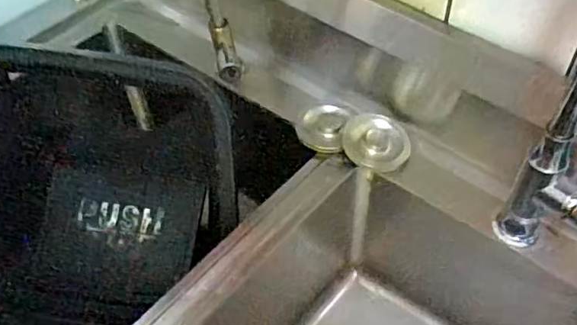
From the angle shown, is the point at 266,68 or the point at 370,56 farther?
the point at 266,68

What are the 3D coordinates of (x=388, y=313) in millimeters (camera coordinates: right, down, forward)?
(164, 246, 897)

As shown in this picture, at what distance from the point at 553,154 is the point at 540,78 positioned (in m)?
0.099

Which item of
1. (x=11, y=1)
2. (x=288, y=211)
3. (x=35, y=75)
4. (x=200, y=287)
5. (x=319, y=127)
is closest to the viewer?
(x=200, y=287)

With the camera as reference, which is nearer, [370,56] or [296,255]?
[296,255]

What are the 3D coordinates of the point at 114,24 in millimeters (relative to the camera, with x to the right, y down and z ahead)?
(-247, -196, 895)

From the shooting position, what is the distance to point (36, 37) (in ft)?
2.833

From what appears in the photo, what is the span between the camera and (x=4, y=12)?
0.909 m

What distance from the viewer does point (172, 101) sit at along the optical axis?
0.893 metres

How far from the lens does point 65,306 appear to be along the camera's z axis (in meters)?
0.833

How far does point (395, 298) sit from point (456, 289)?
0.097m

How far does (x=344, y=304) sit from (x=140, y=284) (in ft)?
1.090

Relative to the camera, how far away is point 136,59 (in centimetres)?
89.1

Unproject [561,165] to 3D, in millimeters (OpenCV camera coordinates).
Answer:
(262, 3, 525)

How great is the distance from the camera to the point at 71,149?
33.48 inches

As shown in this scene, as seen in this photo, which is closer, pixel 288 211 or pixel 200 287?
pixel 200 287

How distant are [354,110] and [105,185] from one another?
0.375 metres

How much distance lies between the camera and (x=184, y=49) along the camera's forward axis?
904 millimetres

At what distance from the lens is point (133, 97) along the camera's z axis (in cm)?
88.0

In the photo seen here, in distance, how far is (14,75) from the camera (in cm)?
81.1

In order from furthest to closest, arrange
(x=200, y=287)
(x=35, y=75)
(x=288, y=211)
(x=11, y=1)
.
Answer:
(x=11, y=1) > (x=35, y=75) > (x=288, y=211) > (x=200, y=287)

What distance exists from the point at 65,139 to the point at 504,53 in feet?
1.960

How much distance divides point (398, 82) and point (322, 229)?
21.3 cm
